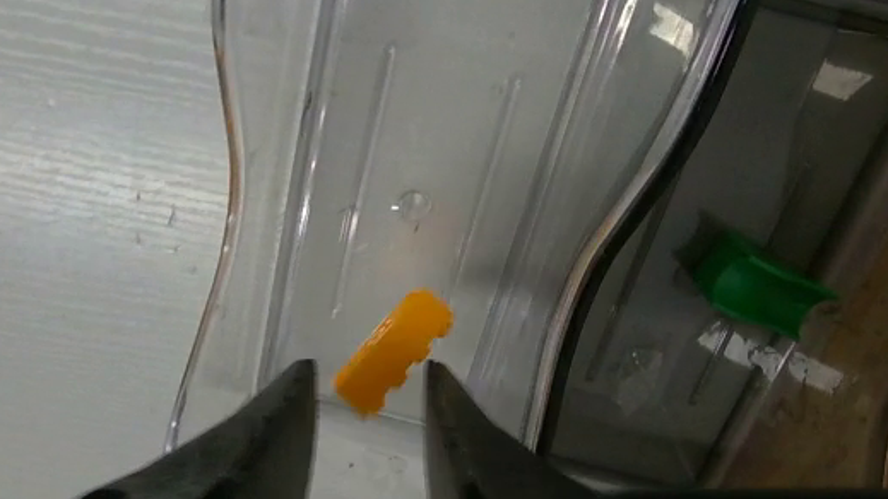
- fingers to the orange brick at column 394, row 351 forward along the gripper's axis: 1 centimetre
